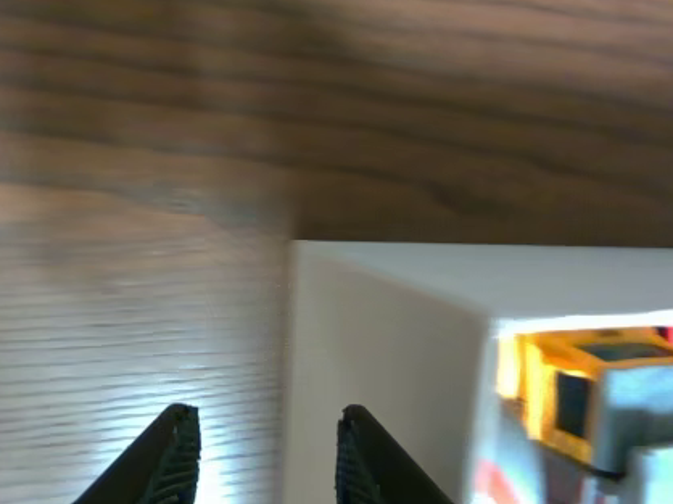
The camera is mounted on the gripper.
Question: Looking at this frame, how far are the fingertips from the truck at pixel [619, 462], in cm? Just the number.
Answer: 10.3

